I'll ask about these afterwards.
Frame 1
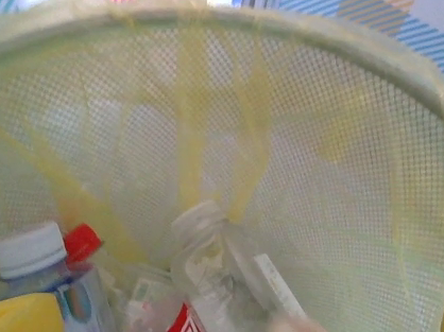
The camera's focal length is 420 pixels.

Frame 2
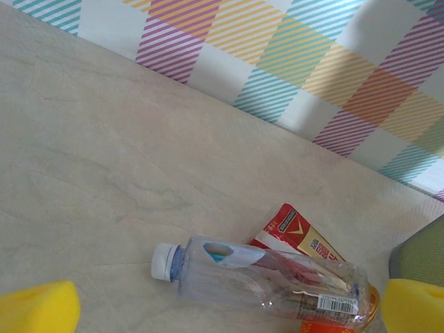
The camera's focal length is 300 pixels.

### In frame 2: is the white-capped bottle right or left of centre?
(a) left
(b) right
(b)

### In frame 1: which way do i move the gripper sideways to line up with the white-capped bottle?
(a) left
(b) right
(a)

